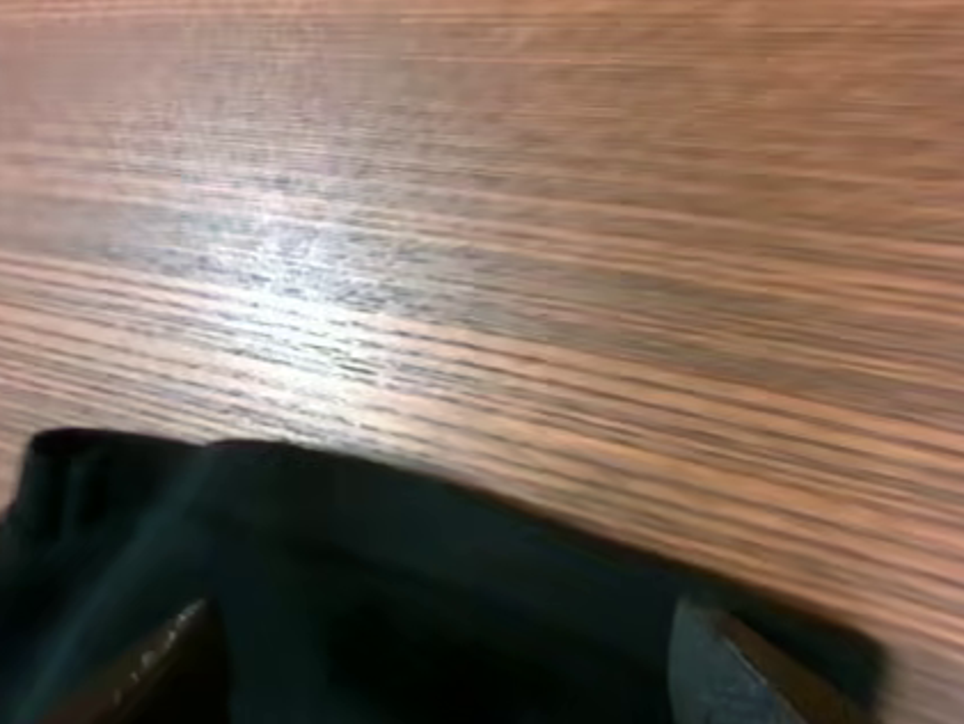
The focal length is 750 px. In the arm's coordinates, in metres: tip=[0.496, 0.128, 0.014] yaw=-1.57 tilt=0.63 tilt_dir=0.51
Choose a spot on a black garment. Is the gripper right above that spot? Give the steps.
Black garment: pixel (445, 628)
Spot straight below the gripper: (508, 607)
Error right in the picture: about -0.010 m
Error up in the picture: about -0.004 m
Picture right, in the arm's axes = (cos(yaw), sin(yaw)) = (cos(-1.57), sin(-1.57)) = (0.001, -1.000)
Picture up, in the arm's axes = (-sin(yaw), cos(yaw)) = (1.000, 0.001)
Move = error right * picture right + error up * picture up = -0.010 * (0.001, -1.000) + (-0.004) * (1.000, 0.001) = (-0.004, 0.010) m
Target = tip + move = (0.496, 0.128) + (-0.004, 0.010) = (0.492, 0.138) m
Length of the move = sqrt((-0.004)^2 + 0.010^2) = 0.011 m
Lined up (within 0.02 m)? 0.011 < 0.02, so yes
